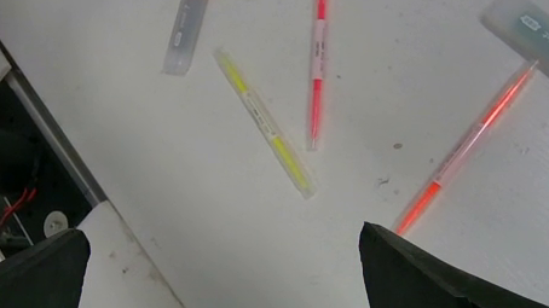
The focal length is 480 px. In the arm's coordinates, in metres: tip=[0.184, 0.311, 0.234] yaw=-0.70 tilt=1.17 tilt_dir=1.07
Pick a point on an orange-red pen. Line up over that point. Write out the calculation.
Orange-red pen: at (421, 204)
Where the gripper would land: (360, 269)
Gap right in the picture ≈ 0.045 m
Gap up in the picture ≈ 0.041 m
Picture right, in the arm's axes = (cos(yaw), sin(yaw)) = (cos(-0.70), sin(-0.70)) = (0.765, -0.644)
Picture up, in the arm's axes = (-sin(yaw), cos(yaw)) = (0.644, 0.765)
Move = gap right × picture right + gap up × picture up = 0.045 × (0.765, -0.644) + 0.041 × (0.644, 0.765) = (0.061, 0.002) m
New position = tip + move = (0.184, 0.311) + (0.061, 0.002) = (0.245, 0.313) m
Distance to move = √(0.061² + 0.002²) = 0.061 m
Lined up before moving (within 0.02 m)? 0.061 ≥ 0.02, so no
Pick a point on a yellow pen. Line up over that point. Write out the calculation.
Yellow pen: at (264, 122)
Where the gripper would land: (360, 269)
Gap right in the picture ≈ -0.065 m
Gap up in the picture ≈ 0.116 m
Picture right, in the arm's axes = (cos(yaw), sin(yaw)) = (cos(-0.70), sin(-0.70)) = (0.765, -0.644)
Picture up, in the arm's axes = (-sin(yaw), cos(yaw)) = (0.644, 0.765)
Move = gap right × picture right + gap up × picture up = -0.065 × (0.765, -0.644) + 0.116 × (0.644, 0.765) = (0.025, 0.131) m
New position = tip + move = (0.184, 0.311) + (0.025, 0.131) = (0.209, 0.442) m
Distance to move = √(0.025² + 0.131²) = 0.133 m
Lined up before moving (within 0.02 m)? 0.133 ≥ 0.02, so no
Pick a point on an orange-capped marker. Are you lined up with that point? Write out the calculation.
Orange-capped marker: at (190, 10)
Where the gripper would land: (360, 269)
Gap right in the picture ≈ -0.127 m
Gap up in the picture ≈ 0.227 m
Picture right, in the arm's axes = (cos(yaw), sin(yaw)) = (cos(-0.70), sin(-0.70)) = (0.765, -0.644)
Picture up, in the arm's axes = (-sin(yaw), cos(yaw)) = (0.644, 0.765)
Move = gap right × picture right + gap up × picture up = -0.127 × (0.765, -0.644) + 0.227 × (0.644, 0.765) = (0.049, 0.255) m
New position = tip + move = (0.184, 0.311) + (0.049, 0.255) = (0.233, 0.566) m
Distance to move = √(0.049² + 0.255²) = 0.260 m
Lined up (within 0.02 m)? 0.260 ≥ 0.02, so no
